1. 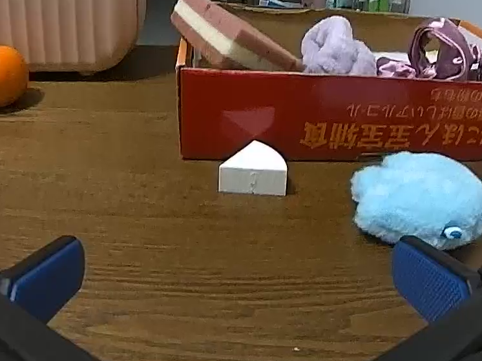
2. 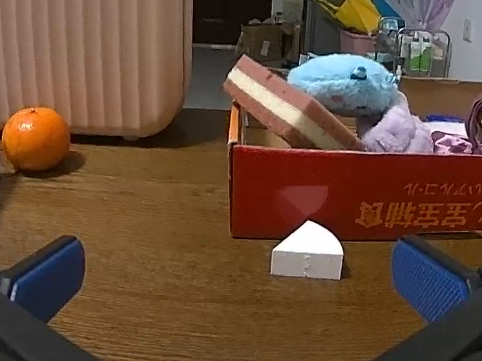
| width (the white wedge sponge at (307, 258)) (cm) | 4.3 |
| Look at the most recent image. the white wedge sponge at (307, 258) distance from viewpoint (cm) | 28.8 |
